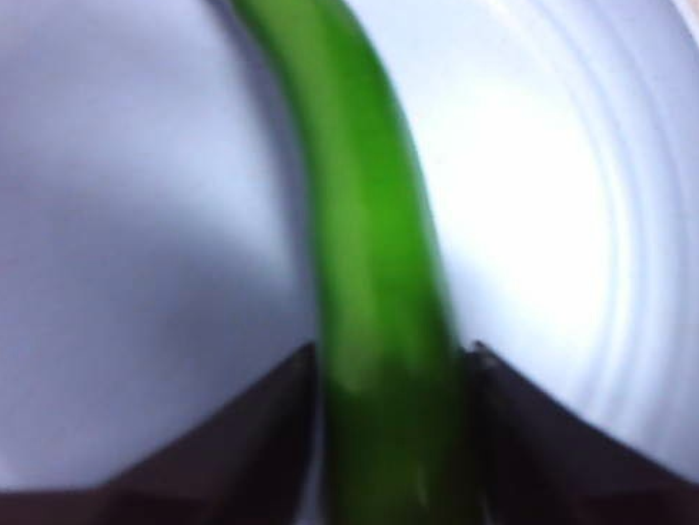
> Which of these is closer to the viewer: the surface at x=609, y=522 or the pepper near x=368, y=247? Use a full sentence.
When the surface at x=609, y=522 and the pepper near x=368, y=247 are compared by distance to the camera, the closer is the surface at x=609, y=522.
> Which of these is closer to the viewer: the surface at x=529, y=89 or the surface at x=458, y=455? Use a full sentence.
When the surface at x=529, y=89 and the surface at x=458, y=455 are compared by distance to the camera, the closer is the surface at x=458, y=455.
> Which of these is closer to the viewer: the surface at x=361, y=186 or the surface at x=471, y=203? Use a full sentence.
When the surface at x=361, y=186 and the surface at x=471, y=203 are compared by distance to the camera, the closer is the surface at x=361, y=186.
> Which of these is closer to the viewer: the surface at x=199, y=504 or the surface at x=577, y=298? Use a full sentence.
When the surface at x=199, y=504 and the surface at x=577, y=298 are compared by distance to the camera, the closer is the surface at x=199, y=504.
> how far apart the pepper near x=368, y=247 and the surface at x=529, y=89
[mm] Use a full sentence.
Measured in 3D, the distance from the pepper near x=368, y=247 to the surface at x=529, y=89 is 117 millimetres.
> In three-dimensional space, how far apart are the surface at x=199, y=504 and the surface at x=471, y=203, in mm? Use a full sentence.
The 3D distance between the surface at x=199, y=504 and the surface at x=471, y=203 comes to 144 millimetres.
